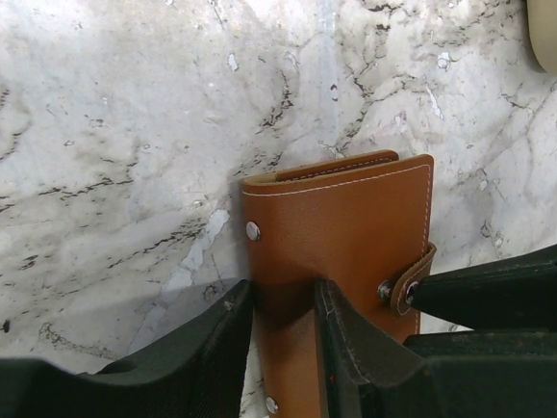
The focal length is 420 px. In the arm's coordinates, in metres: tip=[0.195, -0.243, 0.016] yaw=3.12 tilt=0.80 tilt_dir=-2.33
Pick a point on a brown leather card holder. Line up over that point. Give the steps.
Brown leather card holder: pixel (337, 214)
Going straight down, the gripper lands at: (282, 288)
Offset right in the image ~ 0.017 m
Offset up in the image ~ 0.026 m
Image right, in the arm's axes = (cos(yaw), sin(yaw)) = (cos(3.12), sin(3.12)) = (-1.000, 0.022)
Image up, in the arm's axes = (-sin(yaw), cos(yaw)) = (-0.022, -1.000)
Move = offset right * image right + offset up * image up = 0.017 * (-1.000, 0.022) + 0.026 * (-0.022, -1.000) = (-0.018, -0.026) m
Goal = tip + move = (0.195, -0.243) + (-0.018, -0.026) = (0.177, -0.269) m
Distance to move = sqrt((-0.018)**2 + (-0.026)**2) = 0.032 m
Already lined up (within 0.02 m)? 0.032 >= 0.02, so no
